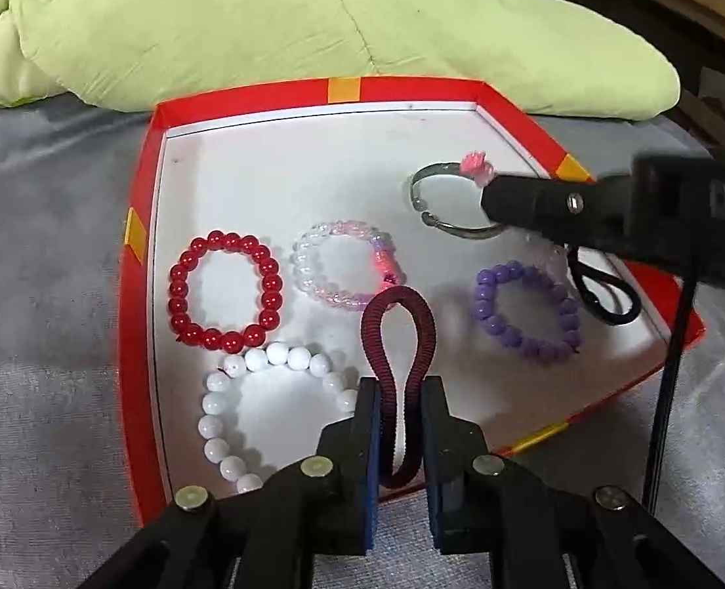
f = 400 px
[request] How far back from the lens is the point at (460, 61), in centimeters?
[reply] approximately 29.4 centimeters
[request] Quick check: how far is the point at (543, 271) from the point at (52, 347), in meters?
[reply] approximately 0.256 meters
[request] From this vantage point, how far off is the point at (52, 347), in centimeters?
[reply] approximately 15.7 centimeters
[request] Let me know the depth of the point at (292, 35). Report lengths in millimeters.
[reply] approximately 251 millimeters
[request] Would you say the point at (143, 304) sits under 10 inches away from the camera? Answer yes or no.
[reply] yes
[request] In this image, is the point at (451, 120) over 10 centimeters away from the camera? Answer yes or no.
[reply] yes
